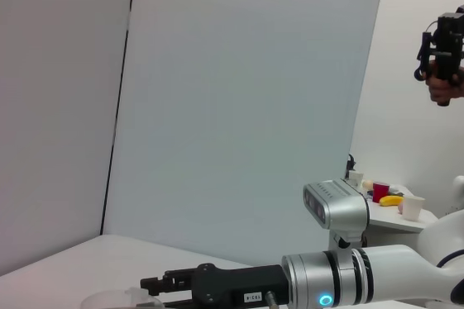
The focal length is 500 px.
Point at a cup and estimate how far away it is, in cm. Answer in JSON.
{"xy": [413, 203], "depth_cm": 182.6}
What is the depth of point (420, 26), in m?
2.46
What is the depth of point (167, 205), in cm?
88.4
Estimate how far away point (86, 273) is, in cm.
70.8
